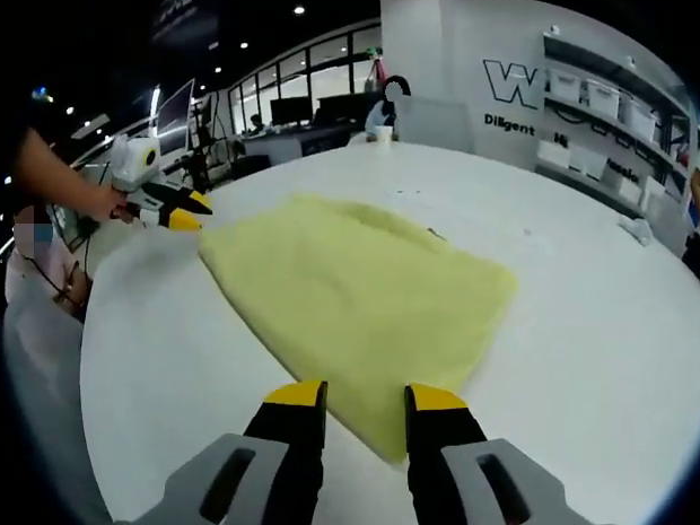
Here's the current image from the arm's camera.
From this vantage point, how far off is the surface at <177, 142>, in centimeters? About 52.8 centimeters from the camera.
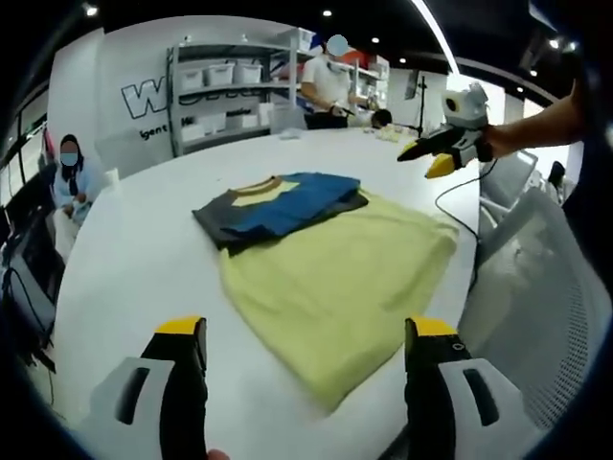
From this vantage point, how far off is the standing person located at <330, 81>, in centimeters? About 131.4 centimeters from the camera.
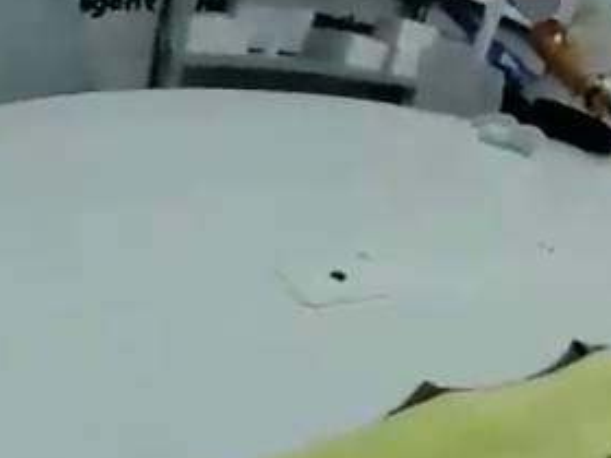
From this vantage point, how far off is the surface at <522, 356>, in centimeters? About 22.6 centimeters from the camera.
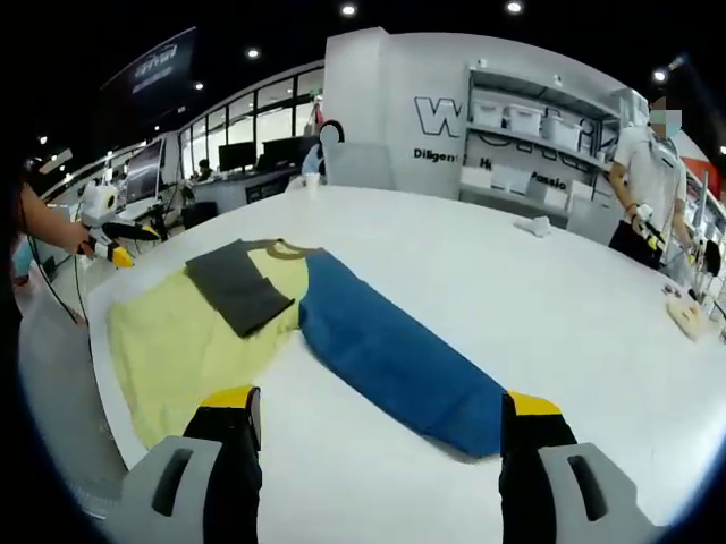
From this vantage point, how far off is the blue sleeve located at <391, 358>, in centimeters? About 24.5 centimeters from the camera.
